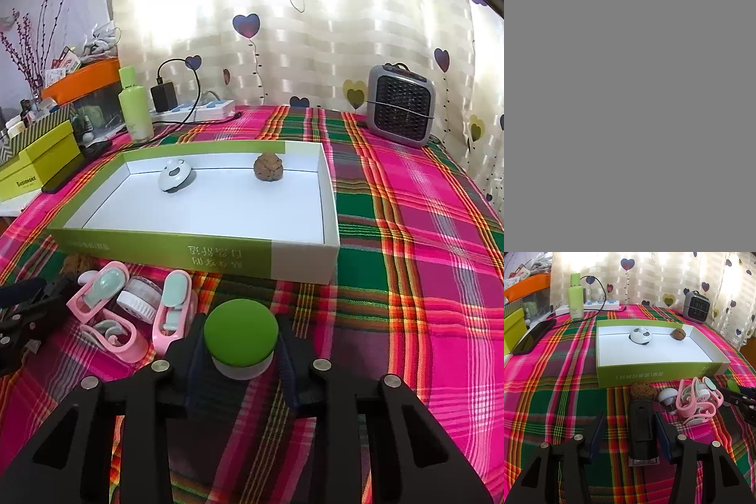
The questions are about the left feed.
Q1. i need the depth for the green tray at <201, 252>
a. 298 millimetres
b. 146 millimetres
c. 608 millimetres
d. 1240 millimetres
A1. b.

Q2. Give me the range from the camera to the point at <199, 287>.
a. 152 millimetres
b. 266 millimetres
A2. a.

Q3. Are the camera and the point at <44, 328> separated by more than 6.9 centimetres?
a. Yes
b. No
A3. a.

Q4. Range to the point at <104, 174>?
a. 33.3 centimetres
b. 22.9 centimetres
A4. b.

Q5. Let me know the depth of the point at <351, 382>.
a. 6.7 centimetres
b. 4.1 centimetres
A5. a.

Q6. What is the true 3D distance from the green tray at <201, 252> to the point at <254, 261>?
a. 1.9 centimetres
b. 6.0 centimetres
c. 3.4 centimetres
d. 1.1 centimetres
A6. c.

